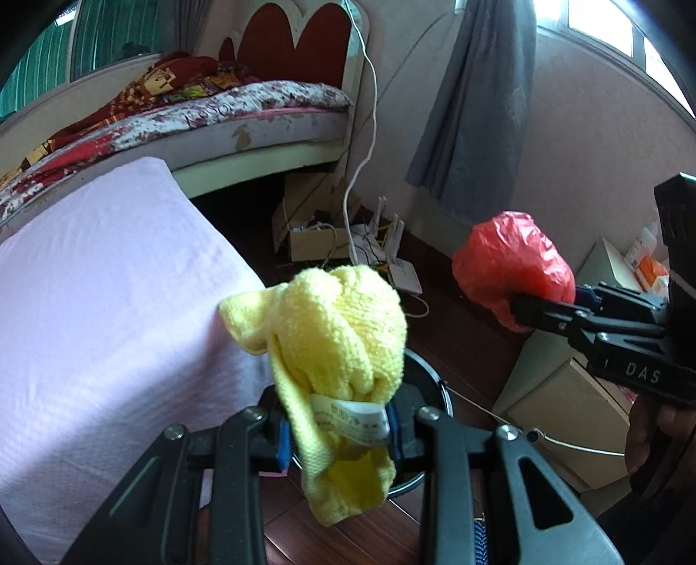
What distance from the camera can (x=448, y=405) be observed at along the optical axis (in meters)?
0.332

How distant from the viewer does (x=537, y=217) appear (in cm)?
58.8

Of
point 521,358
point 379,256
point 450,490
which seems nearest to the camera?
point 450,490

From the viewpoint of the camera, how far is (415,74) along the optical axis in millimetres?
620

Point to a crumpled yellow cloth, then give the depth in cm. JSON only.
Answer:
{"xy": [335, 335], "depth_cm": 8.2}

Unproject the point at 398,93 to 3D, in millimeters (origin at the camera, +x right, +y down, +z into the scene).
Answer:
(200, -697, 702)

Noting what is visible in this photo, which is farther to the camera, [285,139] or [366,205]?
[366,205]

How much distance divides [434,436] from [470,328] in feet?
2.677

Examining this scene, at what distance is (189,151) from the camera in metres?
0.535

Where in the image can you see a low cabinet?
[566,391]

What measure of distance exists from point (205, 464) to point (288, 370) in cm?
4.5

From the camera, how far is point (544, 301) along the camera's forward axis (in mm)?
119

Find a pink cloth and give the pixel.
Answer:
(100, 296)

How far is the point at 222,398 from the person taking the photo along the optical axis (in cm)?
19.7

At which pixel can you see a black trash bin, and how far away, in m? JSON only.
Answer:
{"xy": [429, 391], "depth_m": 0.377}

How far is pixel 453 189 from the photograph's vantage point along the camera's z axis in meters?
0.588

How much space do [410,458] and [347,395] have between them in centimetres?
3.0

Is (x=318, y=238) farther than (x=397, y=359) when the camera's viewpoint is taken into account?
Yes

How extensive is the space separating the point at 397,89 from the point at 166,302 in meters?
0.951

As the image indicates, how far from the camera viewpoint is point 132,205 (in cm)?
25.5

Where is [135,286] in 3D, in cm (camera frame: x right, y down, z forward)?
(-16.3, -0.8, 16.5)
